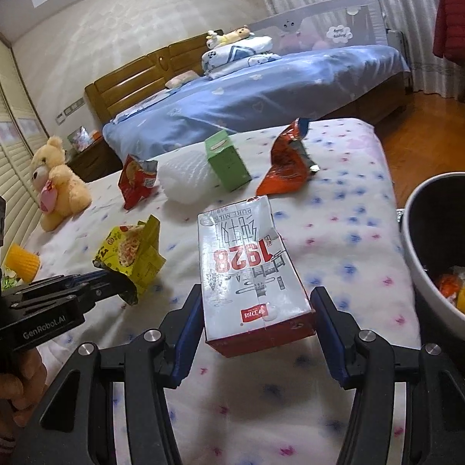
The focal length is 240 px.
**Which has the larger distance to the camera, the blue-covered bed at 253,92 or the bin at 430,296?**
blue-covered bed

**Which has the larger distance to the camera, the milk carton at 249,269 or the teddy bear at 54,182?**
teddy bear

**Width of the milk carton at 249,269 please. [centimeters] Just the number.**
4.4

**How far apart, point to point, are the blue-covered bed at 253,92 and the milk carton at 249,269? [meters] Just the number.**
0.700

